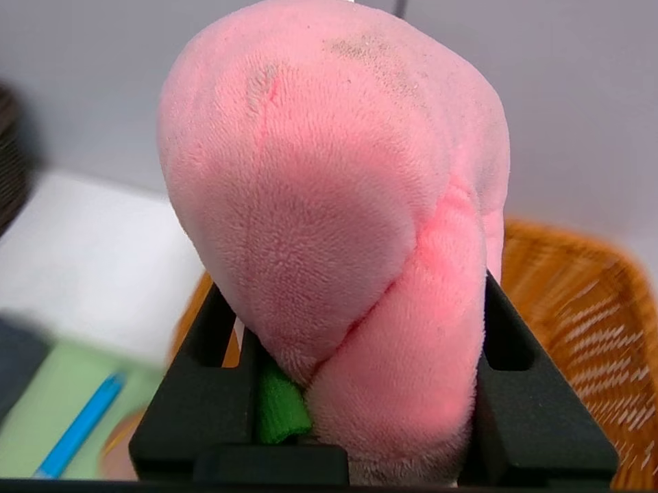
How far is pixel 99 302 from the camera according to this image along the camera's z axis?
14.98 inches

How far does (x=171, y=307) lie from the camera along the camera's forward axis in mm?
384

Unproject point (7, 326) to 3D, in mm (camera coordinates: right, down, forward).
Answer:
(-236, 59, 313)

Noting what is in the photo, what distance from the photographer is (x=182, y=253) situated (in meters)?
0.422

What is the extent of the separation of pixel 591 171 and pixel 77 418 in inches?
15.21

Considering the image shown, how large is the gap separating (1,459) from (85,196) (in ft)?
0.851

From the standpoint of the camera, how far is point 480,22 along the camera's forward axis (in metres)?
0.243

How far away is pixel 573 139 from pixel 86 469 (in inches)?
15.31

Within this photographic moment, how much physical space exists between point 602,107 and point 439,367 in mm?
256

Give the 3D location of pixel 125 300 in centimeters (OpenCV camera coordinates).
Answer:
(-18.0, 4.8, 38.5)

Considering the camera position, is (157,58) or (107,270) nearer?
(157,58)

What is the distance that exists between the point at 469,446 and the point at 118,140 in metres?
0.405

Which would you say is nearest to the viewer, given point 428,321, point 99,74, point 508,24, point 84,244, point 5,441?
point 428,321

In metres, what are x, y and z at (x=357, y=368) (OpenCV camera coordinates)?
(0.005, 0.021, 0.077)

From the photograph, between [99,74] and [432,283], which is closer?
[432,283]

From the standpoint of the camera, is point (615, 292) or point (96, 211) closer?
point (615, 292)

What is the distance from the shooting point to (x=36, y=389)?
326 mm

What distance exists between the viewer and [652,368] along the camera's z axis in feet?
0.917

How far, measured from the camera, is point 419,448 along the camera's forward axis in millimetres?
77

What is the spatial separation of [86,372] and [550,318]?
37.4cm

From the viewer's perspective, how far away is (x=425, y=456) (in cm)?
7.8

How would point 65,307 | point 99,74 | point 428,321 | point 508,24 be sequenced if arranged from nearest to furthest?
point 428,321
point 508,24
point 99,74
point 65,307

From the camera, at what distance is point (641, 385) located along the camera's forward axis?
27.9cm
